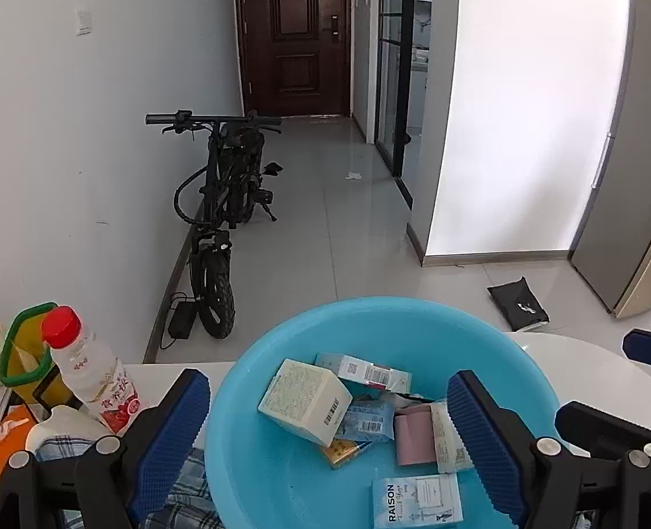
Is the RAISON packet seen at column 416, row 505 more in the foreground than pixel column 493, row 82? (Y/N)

Y.

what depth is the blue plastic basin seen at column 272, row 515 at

9.2 inches.

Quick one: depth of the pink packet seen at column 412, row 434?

12.8 inches.

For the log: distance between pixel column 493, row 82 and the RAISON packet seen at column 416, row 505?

56.5 inches.

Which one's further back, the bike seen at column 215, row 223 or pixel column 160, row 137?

Pixel column 160, row 137.

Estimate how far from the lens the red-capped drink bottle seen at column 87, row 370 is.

10.1 inches.

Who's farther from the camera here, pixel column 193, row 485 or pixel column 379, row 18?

Pixel column 379, row 18.

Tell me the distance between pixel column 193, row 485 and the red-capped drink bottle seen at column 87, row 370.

5.9 inches.

